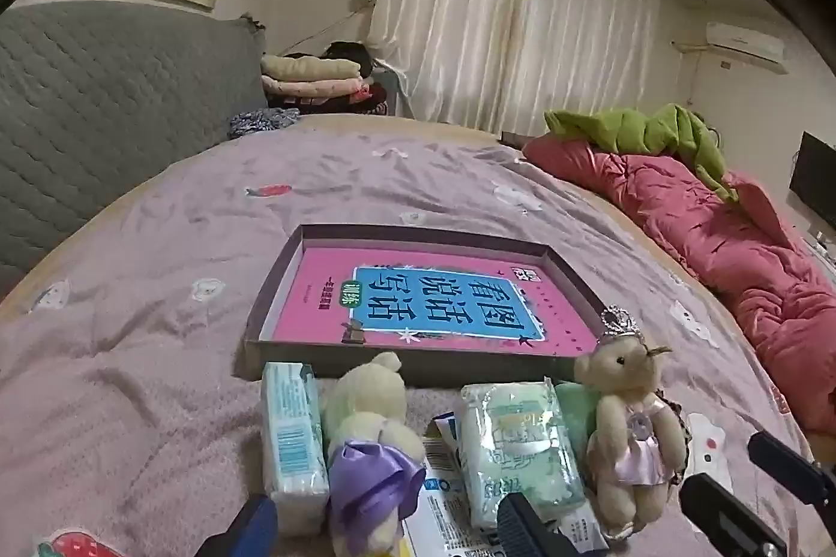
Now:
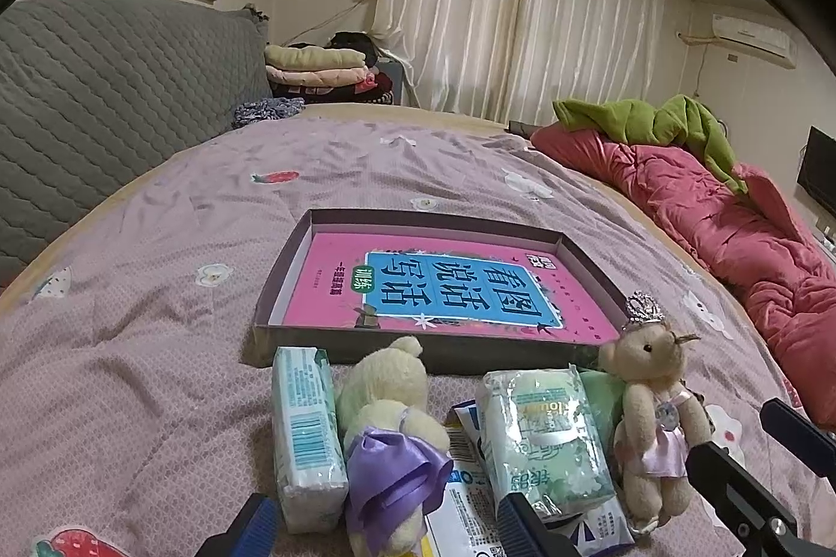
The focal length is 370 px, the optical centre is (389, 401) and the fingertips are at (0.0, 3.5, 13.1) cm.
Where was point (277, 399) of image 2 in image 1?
[265, 411]
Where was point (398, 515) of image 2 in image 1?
[374, 520]
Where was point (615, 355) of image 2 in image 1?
[589, 368]
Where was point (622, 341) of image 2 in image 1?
[597, 354]
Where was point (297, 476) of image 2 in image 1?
[282, 483]
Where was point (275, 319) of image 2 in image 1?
[265, 334]
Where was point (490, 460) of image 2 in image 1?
[466, 469]
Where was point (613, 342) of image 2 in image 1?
[588, 355]
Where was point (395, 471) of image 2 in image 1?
[371, 478]
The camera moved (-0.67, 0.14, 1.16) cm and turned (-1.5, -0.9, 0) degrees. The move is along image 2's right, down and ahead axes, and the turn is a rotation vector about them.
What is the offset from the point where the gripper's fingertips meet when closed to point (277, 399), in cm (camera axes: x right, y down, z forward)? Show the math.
Same point in image 1: (265, 411)
Lens distortion: small
With the camera's turn undone = (265, 411) rotated by (1.5, 0.9, 0) degrees = (271, 401)
Parallax in x = 271 − 277 = -6 px, too small to triangulate
Depth ≈ 15.9 cm
Right of the camera ≈ -5.0 cm
Down from the camera ≈ -0.1 cm
From the fingertips = (right, down, depth) − fingertips = (-5.0, -0.1, 15.9) − (0.0, 3.5, 13.1) = (-5.0, -3.6, 2.8) cm
Between the fingers? no
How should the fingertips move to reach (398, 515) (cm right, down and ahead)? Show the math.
Same point in image 1: (374, 520)
Lens distortion: small
With the camera's turn undone = (374, 520) rotated by (1.5, 0.9, 0) degrees = (380, 509)
Parallax in x = 380 − 398 = -18 px
Pixels from centre = 380 − 389 = -9 px
Depth = (focal length × move right − pixels from centre × move ahead) / parallax = (370 × (-0.67) − (-9) × 1.16) / (-18) = (-247.9 − (-10.44)) / (-18) = -237.46 / (-18) = 13.2 cm
Right of the camera = (x − centre x) × depth / focal length = (398 − 389) × 13.2 / 370 = 0.3 cm
Down from the camera = (y − centre y) × depth / focal length = (515 − 401) × 13.2 / 370 = 4.1 cm
From the fingertips = (right, down, depth) − fingertips = (0.3, 4.1, 13.2) − (0.0, 3.5, 13.1) = (0.3, 0.6, 0.1) cm
Between the fingers? yes
